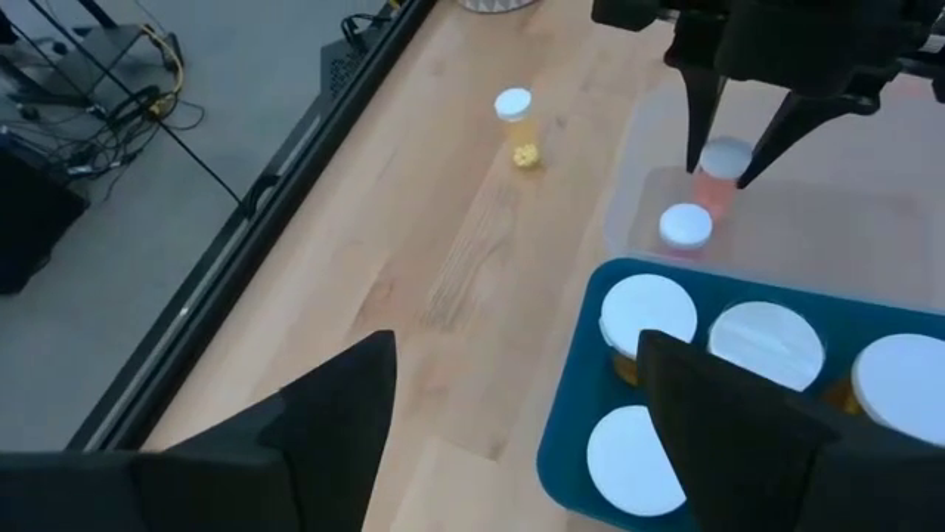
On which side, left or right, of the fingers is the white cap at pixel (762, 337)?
Right.

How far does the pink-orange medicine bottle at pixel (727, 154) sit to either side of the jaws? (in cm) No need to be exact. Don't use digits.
Thirteen centimetres right.

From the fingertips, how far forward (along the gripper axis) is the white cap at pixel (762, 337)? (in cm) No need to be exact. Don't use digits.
Nine centimetres.

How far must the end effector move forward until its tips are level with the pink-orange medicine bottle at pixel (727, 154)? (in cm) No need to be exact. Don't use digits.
Eighteen centimetres.

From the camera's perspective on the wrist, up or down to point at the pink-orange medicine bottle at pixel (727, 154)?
Up.

